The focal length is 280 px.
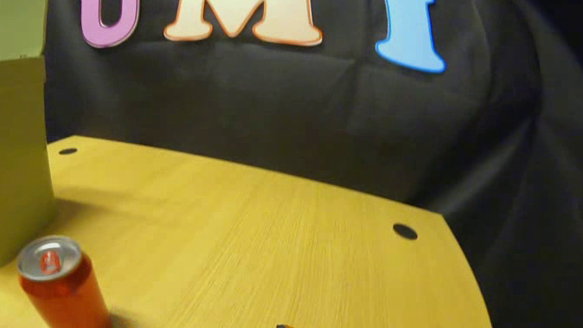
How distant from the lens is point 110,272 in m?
0.256

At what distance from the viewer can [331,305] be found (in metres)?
0.299

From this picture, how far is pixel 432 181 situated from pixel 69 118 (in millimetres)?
1100

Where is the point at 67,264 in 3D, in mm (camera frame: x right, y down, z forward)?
(-158, 78, 134)

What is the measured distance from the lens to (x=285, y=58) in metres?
0.590

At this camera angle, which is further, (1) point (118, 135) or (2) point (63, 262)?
(1) point (118, 135)

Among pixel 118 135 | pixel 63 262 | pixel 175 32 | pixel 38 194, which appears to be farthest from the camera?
pixel 118 135

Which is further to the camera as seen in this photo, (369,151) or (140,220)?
(369,151)

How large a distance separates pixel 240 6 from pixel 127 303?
69.8 cm

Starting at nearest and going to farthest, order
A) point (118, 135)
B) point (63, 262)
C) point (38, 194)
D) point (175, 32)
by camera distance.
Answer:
point (63, 262), point (38, 194), point (175, 32), point (118, 135)

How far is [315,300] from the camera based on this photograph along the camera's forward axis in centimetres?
30.3

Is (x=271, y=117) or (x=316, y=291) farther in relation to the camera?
(x=271, y=117)

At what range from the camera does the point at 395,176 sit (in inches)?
25.62

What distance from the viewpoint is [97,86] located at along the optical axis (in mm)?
634

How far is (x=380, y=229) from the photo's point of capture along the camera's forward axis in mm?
518

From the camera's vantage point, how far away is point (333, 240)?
17.54 inches

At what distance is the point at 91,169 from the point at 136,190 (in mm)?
178

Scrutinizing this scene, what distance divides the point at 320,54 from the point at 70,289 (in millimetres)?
636

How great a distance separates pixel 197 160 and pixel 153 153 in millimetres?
126

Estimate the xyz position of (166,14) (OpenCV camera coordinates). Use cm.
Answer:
(-27.0, -45.8, 56.0)

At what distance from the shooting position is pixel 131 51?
0.595m

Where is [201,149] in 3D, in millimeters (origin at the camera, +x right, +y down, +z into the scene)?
(-228, -47, 682)

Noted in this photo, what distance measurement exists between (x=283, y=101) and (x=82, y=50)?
632 millimetres
